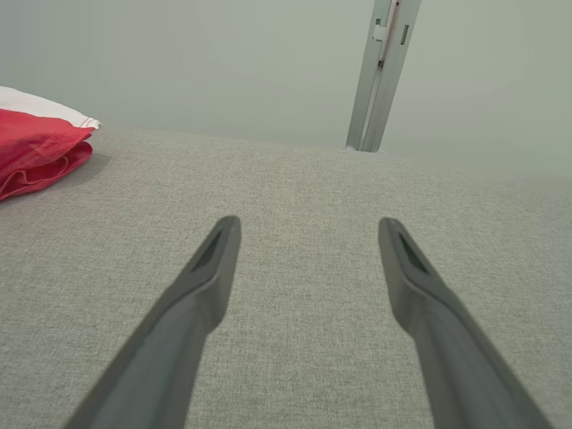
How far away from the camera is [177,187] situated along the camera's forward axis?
1.070 ft

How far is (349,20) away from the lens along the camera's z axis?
625 millimetres

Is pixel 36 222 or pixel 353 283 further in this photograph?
pixel 36 222

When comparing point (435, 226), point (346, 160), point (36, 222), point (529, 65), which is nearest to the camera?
point (36, 222)

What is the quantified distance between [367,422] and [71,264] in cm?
21.5

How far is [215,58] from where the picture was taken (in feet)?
2.191

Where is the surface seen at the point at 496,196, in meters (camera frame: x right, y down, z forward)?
(0.239, -0.021, 0.376)

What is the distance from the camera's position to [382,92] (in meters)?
0.696

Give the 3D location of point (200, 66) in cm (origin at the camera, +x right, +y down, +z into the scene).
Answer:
(-16.9, -29.7, 67.8)

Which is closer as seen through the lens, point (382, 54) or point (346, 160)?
point (346, 160)

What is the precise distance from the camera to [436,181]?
39.4 centimetres

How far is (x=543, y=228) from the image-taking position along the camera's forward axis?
12.98 inches

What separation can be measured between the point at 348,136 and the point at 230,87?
0.902 ft

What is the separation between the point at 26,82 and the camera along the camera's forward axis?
699 millimetres

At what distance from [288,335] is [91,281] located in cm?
13.6

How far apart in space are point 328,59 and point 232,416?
650 mm

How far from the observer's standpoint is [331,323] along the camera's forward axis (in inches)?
8.61

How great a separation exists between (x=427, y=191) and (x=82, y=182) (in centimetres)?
35.0

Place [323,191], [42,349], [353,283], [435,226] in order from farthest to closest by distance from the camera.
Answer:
[323,191] → [435,226] → [353,283] → [42,349]

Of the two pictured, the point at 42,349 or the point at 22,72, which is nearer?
the point at 42,349

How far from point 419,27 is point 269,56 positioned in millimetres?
288

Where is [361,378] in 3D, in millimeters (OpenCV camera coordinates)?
(43, 93, 193)

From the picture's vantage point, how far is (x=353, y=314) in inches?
8.89
